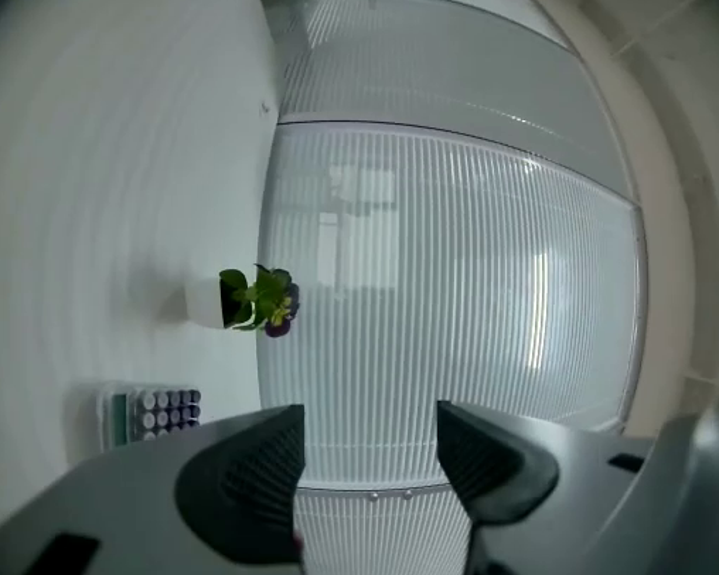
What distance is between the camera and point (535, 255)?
1.530 ft

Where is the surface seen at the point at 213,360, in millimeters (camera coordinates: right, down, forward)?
(-264, 125, 330)

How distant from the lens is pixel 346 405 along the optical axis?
1.535 ft

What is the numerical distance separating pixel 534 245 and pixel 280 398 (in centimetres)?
76.9

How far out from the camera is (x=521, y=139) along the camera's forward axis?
0.47 m

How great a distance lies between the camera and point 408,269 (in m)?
0.47

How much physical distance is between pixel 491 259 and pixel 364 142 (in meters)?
0.42

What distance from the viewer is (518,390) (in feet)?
1.50

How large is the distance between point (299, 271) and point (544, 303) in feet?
2.10

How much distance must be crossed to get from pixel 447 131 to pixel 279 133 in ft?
1.42

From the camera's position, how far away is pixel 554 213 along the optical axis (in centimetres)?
46.7

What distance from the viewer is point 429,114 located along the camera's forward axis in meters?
0.47

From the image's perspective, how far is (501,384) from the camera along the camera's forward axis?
461mm

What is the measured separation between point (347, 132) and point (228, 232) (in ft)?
1.21

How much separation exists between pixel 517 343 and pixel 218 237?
2.362 feet

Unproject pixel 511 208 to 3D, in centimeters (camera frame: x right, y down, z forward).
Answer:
(39.3, -21.4, 47.0)

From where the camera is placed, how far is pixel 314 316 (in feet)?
1.55

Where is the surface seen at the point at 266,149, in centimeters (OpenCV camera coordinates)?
(-23.5, -35.0, 47.5)
